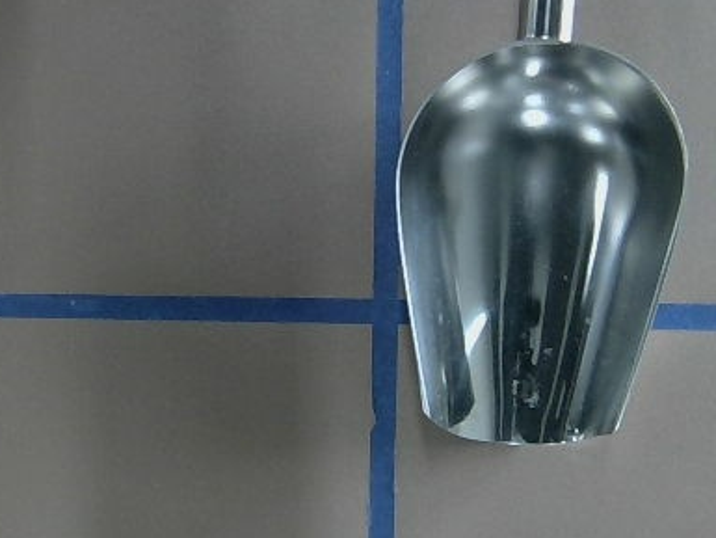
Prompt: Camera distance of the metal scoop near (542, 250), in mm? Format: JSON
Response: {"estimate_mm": 315}

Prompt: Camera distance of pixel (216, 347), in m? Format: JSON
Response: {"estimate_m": 0.345}

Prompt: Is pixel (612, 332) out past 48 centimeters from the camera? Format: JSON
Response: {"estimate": false}

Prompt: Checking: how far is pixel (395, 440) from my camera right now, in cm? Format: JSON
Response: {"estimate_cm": 34.2}

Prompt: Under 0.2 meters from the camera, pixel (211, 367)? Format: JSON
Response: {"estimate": false}

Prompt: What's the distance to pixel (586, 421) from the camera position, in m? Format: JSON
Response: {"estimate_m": 0.319}

